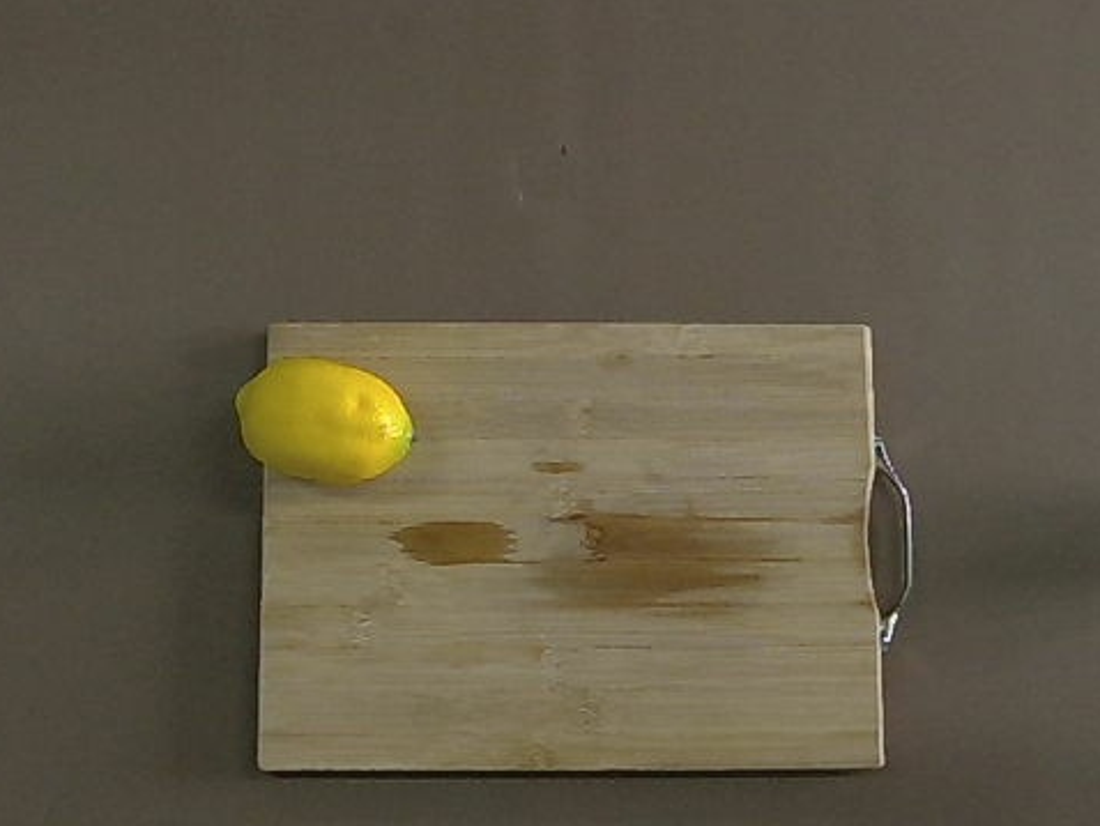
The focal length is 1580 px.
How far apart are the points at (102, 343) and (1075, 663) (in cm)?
57.0
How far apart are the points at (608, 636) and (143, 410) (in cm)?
28.9
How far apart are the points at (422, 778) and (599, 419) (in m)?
0.217
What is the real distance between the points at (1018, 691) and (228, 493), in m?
0.448
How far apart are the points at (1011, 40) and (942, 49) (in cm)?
4.1
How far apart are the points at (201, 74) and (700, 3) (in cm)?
29.3
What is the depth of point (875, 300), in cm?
89.1
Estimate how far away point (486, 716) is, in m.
0.845
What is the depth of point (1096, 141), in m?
0.906
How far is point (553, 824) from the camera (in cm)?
85.2
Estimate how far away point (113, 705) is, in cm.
85.5
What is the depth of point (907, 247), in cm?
89.6
